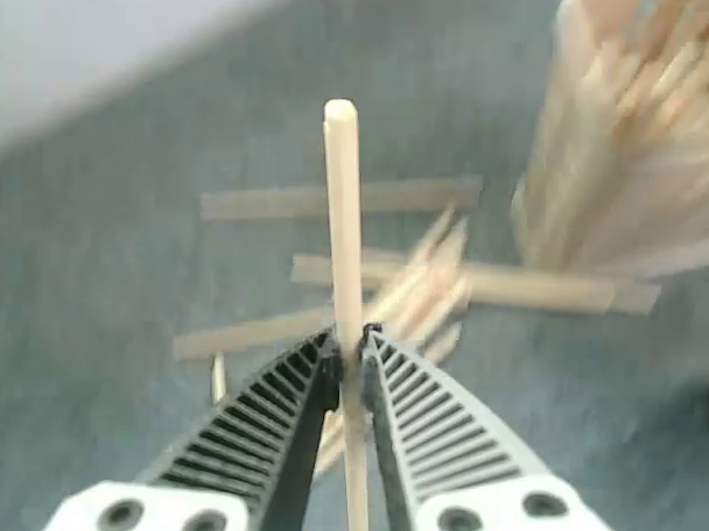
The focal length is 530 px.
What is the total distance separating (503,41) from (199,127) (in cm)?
21.6

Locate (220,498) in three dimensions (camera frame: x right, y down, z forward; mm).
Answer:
(-19, 33, 76)

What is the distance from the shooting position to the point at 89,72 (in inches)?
15.34

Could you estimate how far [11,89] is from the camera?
14.87 inches

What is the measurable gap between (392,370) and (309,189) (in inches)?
9.45

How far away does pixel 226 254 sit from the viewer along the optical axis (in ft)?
1.094

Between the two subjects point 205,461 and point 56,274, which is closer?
point 205,461

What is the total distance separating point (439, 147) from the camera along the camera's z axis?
34.3 centimetres

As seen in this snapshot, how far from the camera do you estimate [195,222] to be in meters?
0.340

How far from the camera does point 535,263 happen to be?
0.321 m

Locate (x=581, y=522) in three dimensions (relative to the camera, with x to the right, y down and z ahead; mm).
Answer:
(30, 34, 72)

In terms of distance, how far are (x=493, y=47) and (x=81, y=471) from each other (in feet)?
1.225

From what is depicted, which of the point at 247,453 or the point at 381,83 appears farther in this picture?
the point at 381,83

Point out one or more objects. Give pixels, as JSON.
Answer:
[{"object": "single wooden chopstick", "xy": [342, 209]}]

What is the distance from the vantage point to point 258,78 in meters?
0.369

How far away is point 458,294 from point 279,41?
220 millimetres

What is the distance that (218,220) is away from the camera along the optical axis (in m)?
0.339

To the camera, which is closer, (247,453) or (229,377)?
(247,453)
